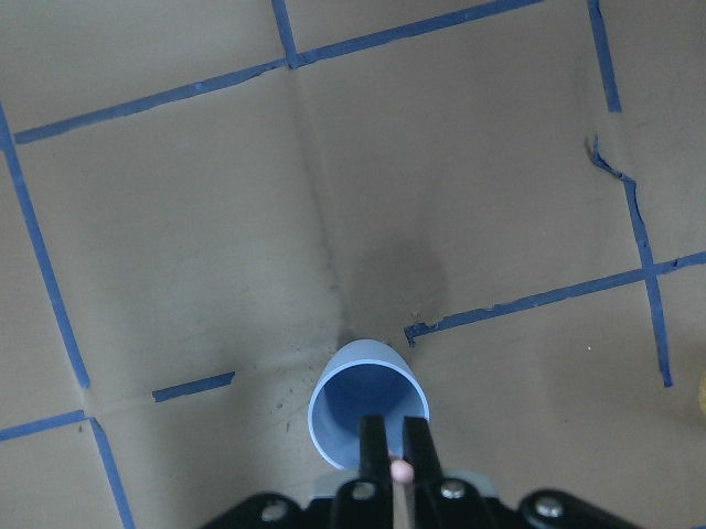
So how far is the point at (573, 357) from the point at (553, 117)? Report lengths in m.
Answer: Close to 0.20 m.
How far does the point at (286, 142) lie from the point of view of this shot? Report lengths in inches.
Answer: Estimated at 16 in.
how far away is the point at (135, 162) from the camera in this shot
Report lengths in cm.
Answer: Maybe 42 cm.
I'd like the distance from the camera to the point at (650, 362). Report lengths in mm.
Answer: 427 mm or so.
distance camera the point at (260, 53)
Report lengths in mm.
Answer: Approximately 405 mm.
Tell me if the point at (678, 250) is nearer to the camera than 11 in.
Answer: no
